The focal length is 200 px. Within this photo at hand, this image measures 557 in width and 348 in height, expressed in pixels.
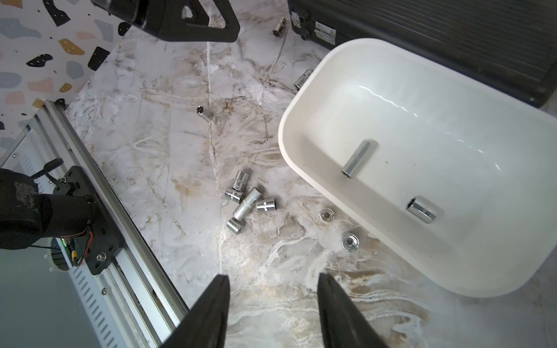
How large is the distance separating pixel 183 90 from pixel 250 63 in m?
0.133

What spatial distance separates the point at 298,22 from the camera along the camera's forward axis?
0.283 metres

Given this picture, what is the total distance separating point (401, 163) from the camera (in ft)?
0.793

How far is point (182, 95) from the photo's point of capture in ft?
1.168

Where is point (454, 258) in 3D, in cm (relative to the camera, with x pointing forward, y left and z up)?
(20.9, -19.3, -8.6)

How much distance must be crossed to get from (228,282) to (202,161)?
0.250 m

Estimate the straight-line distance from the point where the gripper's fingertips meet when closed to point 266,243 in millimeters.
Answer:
179

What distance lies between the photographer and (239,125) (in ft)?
1.032

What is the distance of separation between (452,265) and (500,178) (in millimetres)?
103

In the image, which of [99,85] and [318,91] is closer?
[318,91]

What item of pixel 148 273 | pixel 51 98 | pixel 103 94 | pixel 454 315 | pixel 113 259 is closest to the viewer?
pixel 454 315

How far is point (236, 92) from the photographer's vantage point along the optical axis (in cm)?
32.7

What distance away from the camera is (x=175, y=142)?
1.120 feet

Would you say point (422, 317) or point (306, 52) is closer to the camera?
point (422, 317)

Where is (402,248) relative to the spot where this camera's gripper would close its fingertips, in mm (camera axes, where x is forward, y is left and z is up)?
(77, -113, -11)

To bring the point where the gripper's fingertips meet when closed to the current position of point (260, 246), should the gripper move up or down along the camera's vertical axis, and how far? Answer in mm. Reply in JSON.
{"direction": "down", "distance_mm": 44}

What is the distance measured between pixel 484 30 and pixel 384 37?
88mm

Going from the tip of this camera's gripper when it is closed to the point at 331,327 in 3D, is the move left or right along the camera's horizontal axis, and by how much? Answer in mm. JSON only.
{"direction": "right", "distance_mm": 22}

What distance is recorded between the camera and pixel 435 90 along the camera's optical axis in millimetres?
210

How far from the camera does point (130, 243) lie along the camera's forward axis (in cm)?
32.5

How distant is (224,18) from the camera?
0.563 feet

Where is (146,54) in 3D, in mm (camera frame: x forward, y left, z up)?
(402, 263, 226)

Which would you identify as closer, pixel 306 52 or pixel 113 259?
pixel 306 52

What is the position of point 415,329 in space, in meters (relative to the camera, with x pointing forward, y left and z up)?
(0.211, -0.153, -0.159)

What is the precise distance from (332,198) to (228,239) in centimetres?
16.8

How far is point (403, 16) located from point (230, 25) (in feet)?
0.625

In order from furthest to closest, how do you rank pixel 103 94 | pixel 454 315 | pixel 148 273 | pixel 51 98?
pixel 51 98, pixel 103 94, pixel 148 273, pixel 454 315
